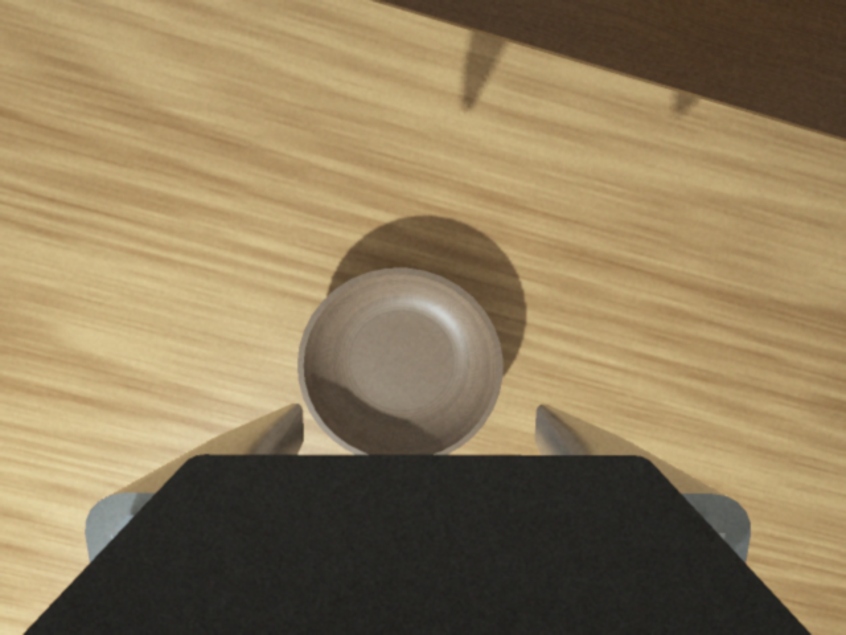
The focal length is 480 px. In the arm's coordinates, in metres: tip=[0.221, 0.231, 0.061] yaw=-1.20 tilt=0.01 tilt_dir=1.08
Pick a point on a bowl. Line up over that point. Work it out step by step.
Bowl: pixel (399, 364)
Where the gripper would land: (421, 353)
Error right in the image ≈ -0.011 m
Error up in the image ≈ -0.005 m
Image right, in the arm's axes = (cos(yaw), sin(yaw)) = (cos(-1.20), sin(-1.20)) = (0.362, -0.932)
Image up, in the arm's axes = (-sin(yaw), cos(yaw)) = (0.932, 0.362)
Move = error right × image right + error up × image up = -0.011 × (0.362, -0.932) + (-0.005) × (0.932, 0.362) = (-0.009, 0.008) m
Goal = tip + move = (0.221, 0.231) + (-0.009, 0.008) = (0.212, 0.239) m
Distance to move = √((-0.009)² + 0.008²) = 0.012 m
Lined up before the move (within 0.02 m)? 0.012 < 0.02, so yes
